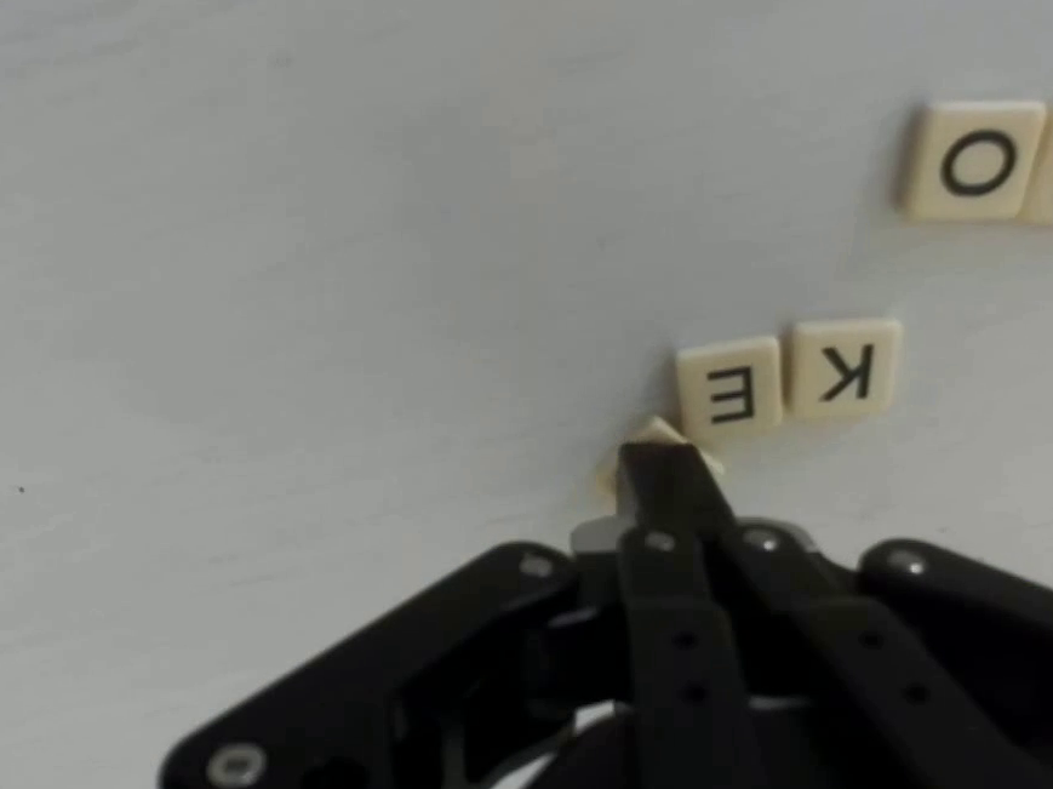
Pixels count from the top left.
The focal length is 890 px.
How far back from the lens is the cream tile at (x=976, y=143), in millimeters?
Around 142 mm.
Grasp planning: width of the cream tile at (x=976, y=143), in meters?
Just about 0.020 m.
